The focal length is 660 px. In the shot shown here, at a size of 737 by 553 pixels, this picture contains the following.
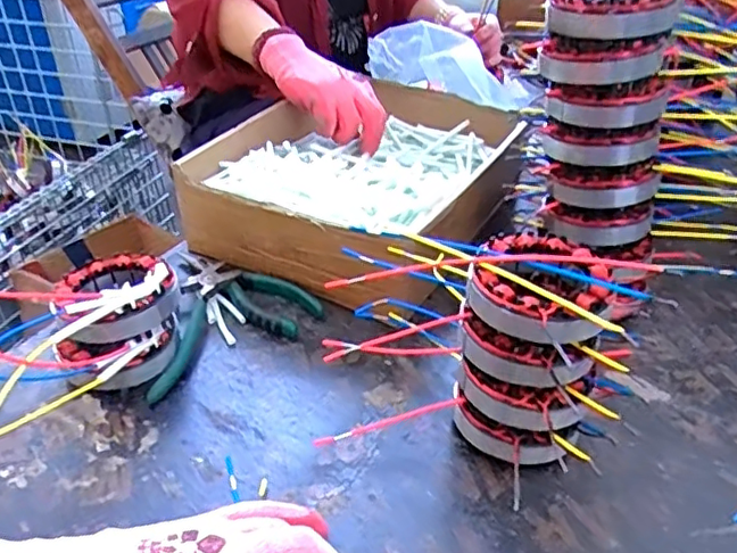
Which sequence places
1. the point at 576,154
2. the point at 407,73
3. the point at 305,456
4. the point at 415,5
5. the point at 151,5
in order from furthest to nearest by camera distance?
1. the point at 151,5
2. the point at 415,5
3. the point at 407,73
4. the point at 576,154
5. the point at 305,456

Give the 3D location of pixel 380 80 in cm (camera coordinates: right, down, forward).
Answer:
(1.4, -23.8, 80.2)

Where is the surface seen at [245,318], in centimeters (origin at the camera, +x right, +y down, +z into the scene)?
(-10.3, 3.5, 55.1)

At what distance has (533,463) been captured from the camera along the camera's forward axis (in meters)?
0.43

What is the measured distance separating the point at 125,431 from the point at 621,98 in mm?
421

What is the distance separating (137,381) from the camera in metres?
0.48

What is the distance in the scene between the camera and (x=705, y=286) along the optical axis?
0.63 metres

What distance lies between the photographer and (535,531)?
0.40m

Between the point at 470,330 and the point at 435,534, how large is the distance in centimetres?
12.5

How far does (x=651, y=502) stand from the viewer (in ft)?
1.38

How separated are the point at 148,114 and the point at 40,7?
342 millimetres

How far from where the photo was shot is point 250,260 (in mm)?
590

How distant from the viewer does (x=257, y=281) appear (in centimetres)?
58.4

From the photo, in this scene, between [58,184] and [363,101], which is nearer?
[363,101]

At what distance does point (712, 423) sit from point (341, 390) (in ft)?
0.88

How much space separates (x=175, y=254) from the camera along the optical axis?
2.027 feet

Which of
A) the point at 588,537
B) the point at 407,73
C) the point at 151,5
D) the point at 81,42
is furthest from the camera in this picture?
the point at 151,5

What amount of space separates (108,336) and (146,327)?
25mm

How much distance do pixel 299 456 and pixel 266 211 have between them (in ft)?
0.68

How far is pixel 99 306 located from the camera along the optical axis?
17.51 inches

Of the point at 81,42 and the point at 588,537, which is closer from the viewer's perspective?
the point at 588,537

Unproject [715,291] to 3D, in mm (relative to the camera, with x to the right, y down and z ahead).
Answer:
(325, 14, 620)

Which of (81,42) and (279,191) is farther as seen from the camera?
(81,42)
